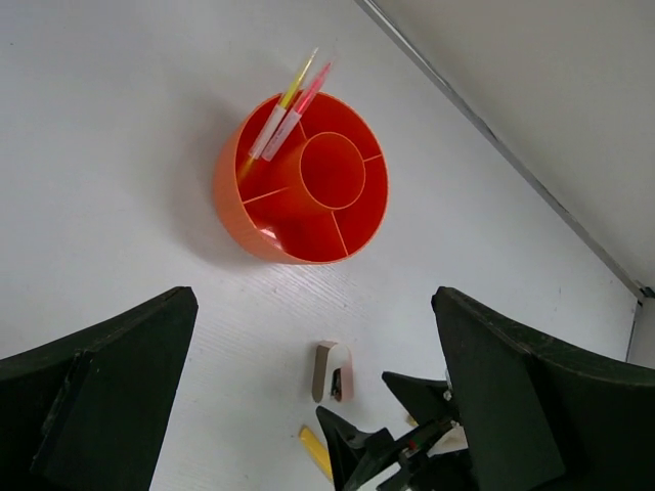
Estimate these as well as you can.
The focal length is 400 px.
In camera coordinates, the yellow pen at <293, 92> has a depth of 318 millimetres.
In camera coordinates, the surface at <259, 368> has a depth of 403 millimetres.
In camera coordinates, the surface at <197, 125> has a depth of 382 millimetres.
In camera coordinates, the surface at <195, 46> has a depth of 385 millimetres.
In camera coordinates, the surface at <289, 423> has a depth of 417 millimetres.
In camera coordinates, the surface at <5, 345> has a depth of 302 millimetres.
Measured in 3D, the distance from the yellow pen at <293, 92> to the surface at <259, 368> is 263 millimetres.
